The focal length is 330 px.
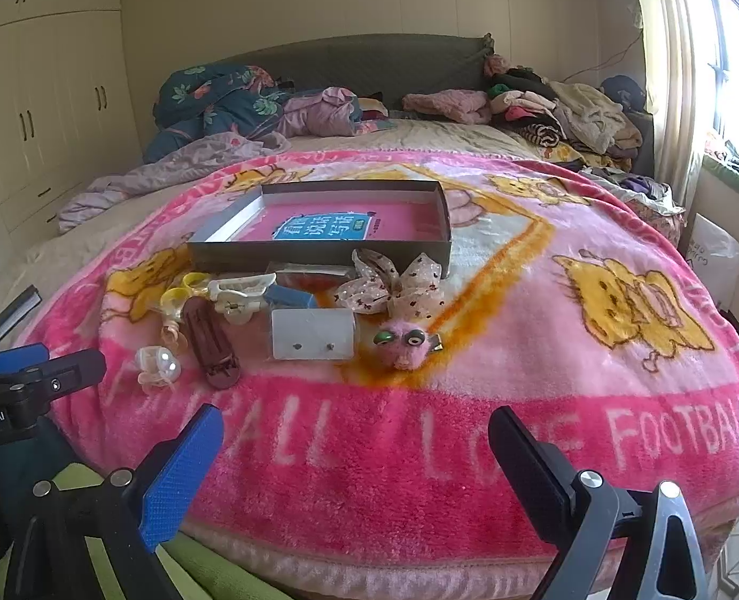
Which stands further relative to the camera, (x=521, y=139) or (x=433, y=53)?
(x=433, y=53)

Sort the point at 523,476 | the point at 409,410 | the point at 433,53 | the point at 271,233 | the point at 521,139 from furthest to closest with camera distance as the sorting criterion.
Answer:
1. the point at 433,53
2. the point at 521,139
3. the point at 271,233
4. the point at 409,410
5. the point at 523,476

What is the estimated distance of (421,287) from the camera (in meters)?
0.281

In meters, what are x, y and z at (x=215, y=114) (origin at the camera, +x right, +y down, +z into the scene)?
(-0.658, -0.824, 1.154)

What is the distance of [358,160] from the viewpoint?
765 mm

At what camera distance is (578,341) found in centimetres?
24.8

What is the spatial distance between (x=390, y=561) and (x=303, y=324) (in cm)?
18.2

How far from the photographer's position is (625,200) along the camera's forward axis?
37.59 inches

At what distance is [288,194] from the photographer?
52.6cm

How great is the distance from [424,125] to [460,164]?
3.005 ft

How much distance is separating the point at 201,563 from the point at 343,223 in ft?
1.367

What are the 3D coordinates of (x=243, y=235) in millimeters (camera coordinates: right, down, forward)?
(-179, -94, 438)

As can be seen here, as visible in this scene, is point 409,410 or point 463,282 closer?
point 409,410

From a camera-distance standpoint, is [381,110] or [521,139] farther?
[381,110]

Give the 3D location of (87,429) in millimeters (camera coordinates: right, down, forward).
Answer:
(-267, 120, 206)

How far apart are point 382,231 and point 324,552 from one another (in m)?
0.357

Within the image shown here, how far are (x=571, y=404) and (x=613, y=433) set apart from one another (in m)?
0.043

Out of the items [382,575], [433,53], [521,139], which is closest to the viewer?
[382,575]

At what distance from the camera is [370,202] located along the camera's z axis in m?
0.511

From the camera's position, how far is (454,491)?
172mm

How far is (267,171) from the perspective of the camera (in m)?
0.725

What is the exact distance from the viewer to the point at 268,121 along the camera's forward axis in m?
1.246

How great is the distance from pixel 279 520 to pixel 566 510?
181 mm
